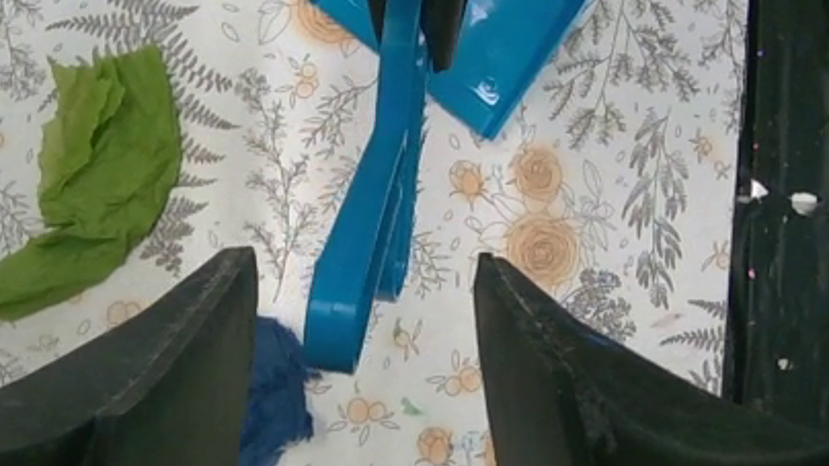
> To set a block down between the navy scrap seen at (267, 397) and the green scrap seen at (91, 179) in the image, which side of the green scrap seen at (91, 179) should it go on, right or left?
right
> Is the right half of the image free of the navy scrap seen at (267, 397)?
yes
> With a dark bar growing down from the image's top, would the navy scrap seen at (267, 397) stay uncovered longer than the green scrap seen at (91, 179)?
yes
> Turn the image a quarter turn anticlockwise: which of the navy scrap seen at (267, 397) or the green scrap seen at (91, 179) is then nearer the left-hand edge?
the green scrap
